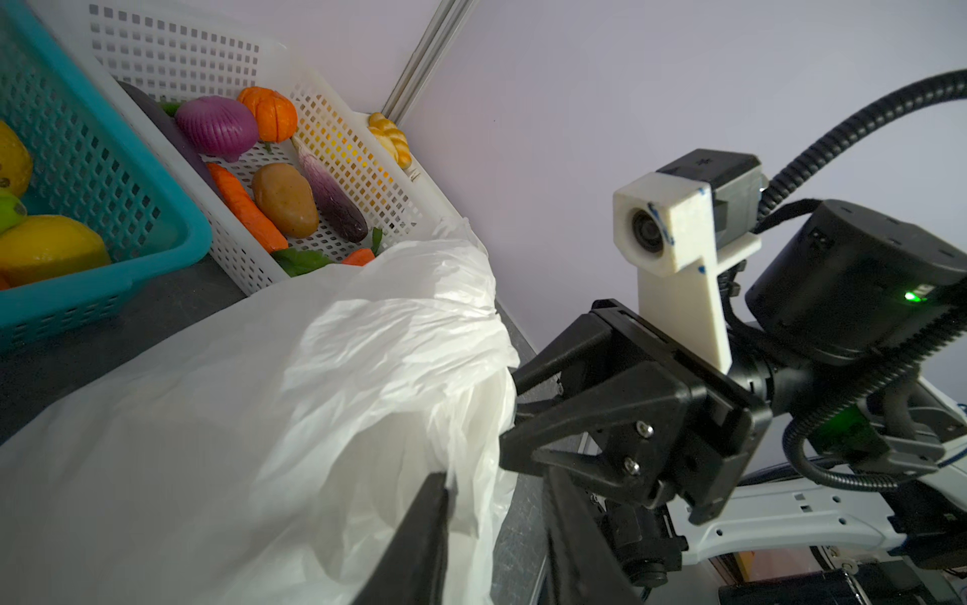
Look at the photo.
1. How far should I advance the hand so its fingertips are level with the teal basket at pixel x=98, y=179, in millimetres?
207 millimetres.
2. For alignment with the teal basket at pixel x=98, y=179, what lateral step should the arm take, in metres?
0.291 metres left.
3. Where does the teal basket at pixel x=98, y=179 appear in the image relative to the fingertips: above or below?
Above.
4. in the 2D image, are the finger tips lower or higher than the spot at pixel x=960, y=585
Higher.
